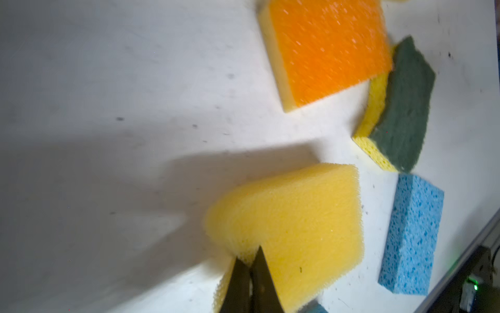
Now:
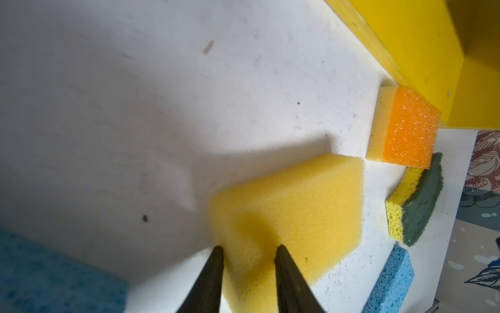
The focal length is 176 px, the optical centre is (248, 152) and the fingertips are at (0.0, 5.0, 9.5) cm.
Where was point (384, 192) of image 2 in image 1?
[344, 129]
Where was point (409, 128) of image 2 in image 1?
[318, 43]
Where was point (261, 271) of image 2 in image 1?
out of view
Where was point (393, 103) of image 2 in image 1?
[274, 29]
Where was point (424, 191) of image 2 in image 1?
[396, 101]
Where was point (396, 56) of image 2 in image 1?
out of view
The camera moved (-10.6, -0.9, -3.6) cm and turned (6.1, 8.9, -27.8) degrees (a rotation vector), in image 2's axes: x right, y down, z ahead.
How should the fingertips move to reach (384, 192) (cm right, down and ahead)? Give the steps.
Same point in image 1: (344, 129)
Lens distortion: small
Without the rotation = (344, 129) rotated by (-6.1, -8.9, 27.8) degrees = (308, 186)
Disparity in x = 308 - 384 = -76 px
Pixels from centre = 308 - 248 = 60 px
Depth = (focal length * move right - pixels from centre * move ahead) / disparity = (176 * (-10.6) - 60 * (-3.6)) / (-76) = (-1865.6 - (-216)) / (-76) = -1649.6 / (-76) = 21.7 cm
Right of the camera ~ 16.8 cm
Down from the camera ~ 4.6 cm
Offset = (right, down, depth) - fingertips = (16.8, 4.6, 21.7) - (0.0, 5.0, 9.5) = (16.8, -0.4, 12.2) cm
Between the fingers? no
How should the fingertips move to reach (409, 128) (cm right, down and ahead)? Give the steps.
Same point in image 1: (318, 43)
Lens distortion: small
Without the rotation = (318, 43) rotated by (-6.1, -8.9, 27.8) degrees = (320, 106)
Disparity in x = 320 - 409 = -89 px
Pixels from centre = 320 - 248 = 72 px
Depth = (focal length * move right - pixels from centre * move ahead) / disparity = (176 * (-10.6) - 72 * (-3.6)) / (-89) = (-1865.6 - (-259.2)) / (-89) = -1606.4 / (-89) = 18.0 cm
Right of the camera = (x - centre x) * depth / focal length = (409 - 248) * 18.0 / 176 = 16.5 cm
Down from the camera = (y - centre y) * depth / focal length = (128 - 152) * 18.0 / 176 = -2.5 cm
Offset = (right, down, depth) - fingertips = (16.5, -2.5, 18.0) - (0.0, 5.0, 9.5) = (16.5, -7.5, 8.5) cm
Between the fingers? no
